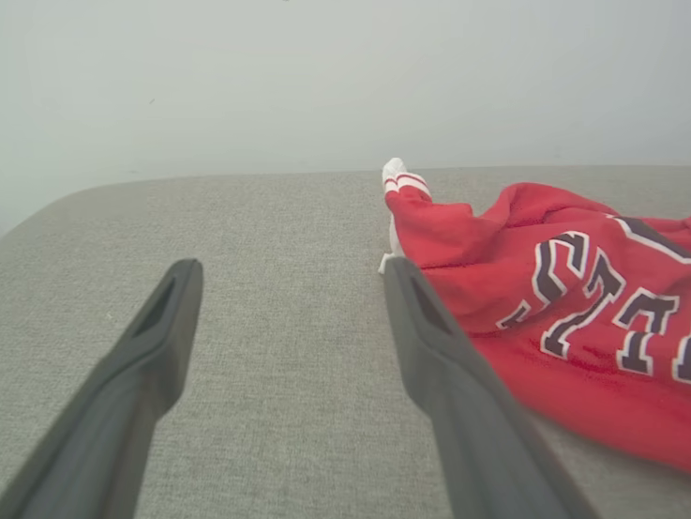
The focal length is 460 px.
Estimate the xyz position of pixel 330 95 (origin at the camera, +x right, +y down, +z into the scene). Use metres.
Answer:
(-0.022, -0.230, 0.638)

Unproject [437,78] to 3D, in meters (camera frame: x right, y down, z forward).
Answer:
(0.122, -0.244, 0.621)

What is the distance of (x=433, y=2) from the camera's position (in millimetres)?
569

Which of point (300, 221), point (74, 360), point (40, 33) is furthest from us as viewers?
point (40, 33)

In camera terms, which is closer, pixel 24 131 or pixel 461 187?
pixel 461 187

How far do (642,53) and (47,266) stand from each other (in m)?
0.719

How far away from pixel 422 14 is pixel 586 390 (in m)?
0.516

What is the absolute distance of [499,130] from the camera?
65.8 centimetres

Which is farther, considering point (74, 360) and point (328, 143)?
point (328, 143)

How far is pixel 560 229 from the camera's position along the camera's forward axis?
24.6 cm

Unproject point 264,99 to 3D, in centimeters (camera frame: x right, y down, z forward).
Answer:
(-11.6, -23.0, 64.4)

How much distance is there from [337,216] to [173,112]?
405 millimetres

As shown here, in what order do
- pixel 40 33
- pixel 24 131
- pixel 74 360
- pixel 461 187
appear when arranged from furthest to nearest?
1. pixel 24 131
2. pixel 40 33
3. pixel 461 187
4. pixel 74 360

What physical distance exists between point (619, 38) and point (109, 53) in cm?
67.9

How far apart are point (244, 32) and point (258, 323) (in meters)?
0.469

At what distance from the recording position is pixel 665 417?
0.197 metres

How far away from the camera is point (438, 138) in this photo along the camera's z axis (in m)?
0.667

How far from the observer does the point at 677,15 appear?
1.868 ft

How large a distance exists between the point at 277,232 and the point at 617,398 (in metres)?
0.254

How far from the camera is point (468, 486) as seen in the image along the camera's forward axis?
0.221ft

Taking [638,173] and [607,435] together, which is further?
[638,173]

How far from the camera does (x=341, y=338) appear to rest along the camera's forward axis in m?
0.270

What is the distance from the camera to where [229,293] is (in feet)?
1.013
